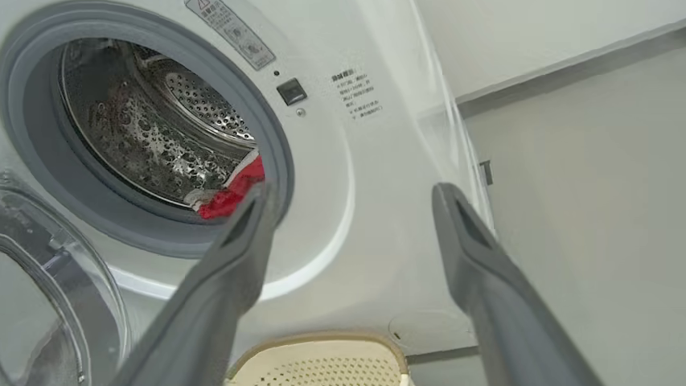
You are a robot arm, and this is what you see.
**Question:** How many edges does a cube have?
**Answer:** 12 edges

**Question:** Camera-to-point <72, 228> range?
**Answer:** about 504 millimeters

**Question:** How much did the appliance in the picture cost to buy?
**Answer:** The photo can't tell.

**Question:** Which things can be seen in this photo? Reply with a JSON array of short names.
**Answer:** ["washing machine", "cloth", "basket", "gripper fingers"]

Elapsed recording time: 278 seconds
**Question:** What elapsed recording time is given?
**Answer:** 278 seconds

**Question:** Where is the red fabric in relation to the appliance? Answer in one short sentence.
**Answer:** The red fabric is in the drum of the washing machine.

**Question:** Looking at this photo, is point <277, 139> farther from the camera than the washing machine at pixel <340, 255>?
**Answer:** no

